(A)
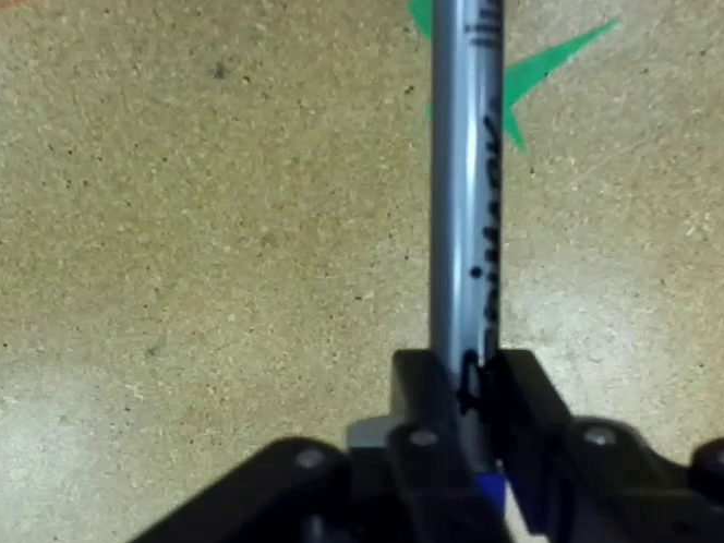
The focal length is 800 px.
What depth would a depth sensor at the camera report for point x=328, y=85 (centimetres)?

Roughly 32.4 centimeters

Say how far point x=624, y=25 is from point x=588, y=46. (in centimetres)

Roughly 1.5 centimeters

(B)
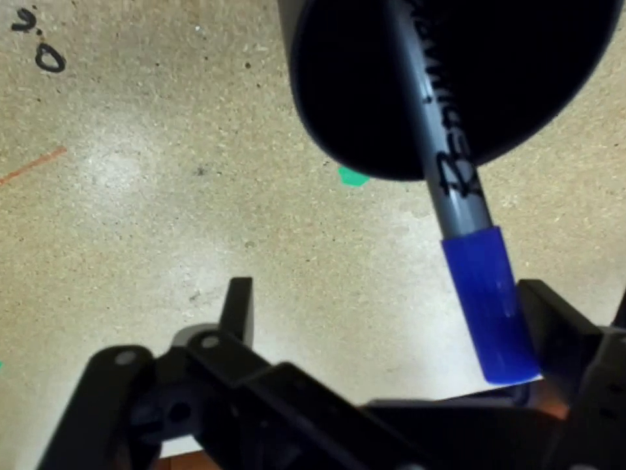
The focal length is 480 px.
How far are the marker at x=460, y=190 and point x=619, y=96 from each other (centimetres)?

Roughly 20.4 centimeters

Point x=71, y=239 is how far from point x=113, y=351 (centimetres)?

Roughly 24.2 centimeters

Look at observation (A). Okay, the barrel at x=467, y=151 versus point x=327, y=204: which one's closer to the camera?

The barrel at x=467, y=151

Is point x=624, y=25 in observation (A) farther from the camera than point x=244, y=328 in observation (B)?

Yes

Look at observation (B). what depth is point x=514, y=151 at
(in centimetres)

Roughly 30.0 centimeters

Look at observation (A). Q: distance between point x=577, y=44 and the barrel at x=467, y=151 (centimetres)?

Roughly 18.3 centimeters

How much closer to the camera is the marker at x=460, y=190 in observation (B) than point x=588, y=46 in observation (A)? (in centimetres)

18.3 centimeters

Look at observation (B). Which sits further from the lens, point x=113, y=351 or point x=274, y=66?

Point x=274, y=66

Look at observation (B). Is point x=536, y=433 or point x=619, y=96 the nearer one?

Point x=536, y=433

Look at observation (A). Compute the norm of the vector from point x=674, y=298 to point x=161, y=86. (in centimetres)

Roughly 23.8 centimeters

